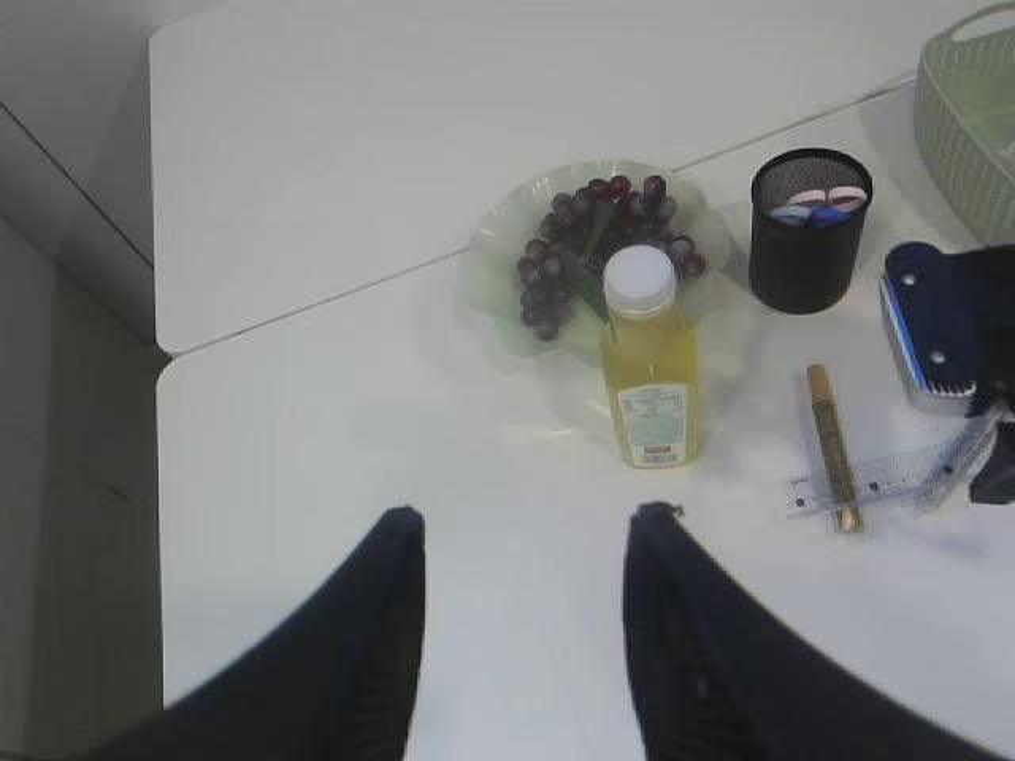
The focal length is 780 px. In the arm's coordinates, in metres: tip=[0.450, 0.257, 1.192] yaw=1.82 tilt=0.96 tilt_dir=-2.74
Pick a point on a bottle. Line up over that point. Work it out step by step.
Bottle: pixel (649, 365)
Spot straight below the gripper: below the picture
Error right in the picture: about 0.021 m
Error up in the picture: about 0.216 m
Picture right, in the arm's axes = (cos(yaw), sin(yaw)) = (cos(1.82), sin(1.82)) = (-0.247, 0.969)
Picture up, in the arm's axes = (-sin(yaw), cos(yaw)) = (-0.969, -0.247)
Move = error right * picture right + error up * picture up = 0.021 * (-0.247, 0.969) + 0.216 * (-0.969, -0.247) = (-0.214, -0.033) m
Target = tip + move = (0.450, 0.257) + (-0.214, -0.033) = (0.236, 0.224) m
Distance to move = sqrt((-0.214)^2 + (-0.033)^2) = 0.217 m
Lined up already (within 0.02 m)? 0.217 >= 0.02, so no
